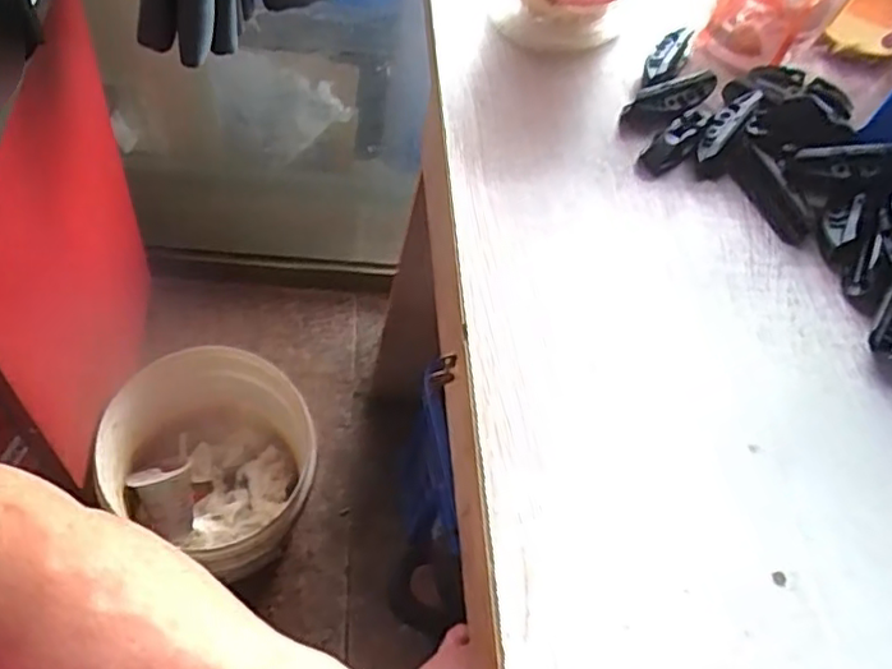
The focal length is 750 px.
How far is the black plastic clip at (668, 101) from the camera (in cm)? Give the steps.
Edges: (619, 117), (716, 86)
Real span ≈ 6.9 cm
Apparent span = √((716 − 619)² + (117 − 86)²) = 102 px
Depth = focal length × real span ÷ apparent span = 750 × 6.9 ÷ 102 = 50.7 cm
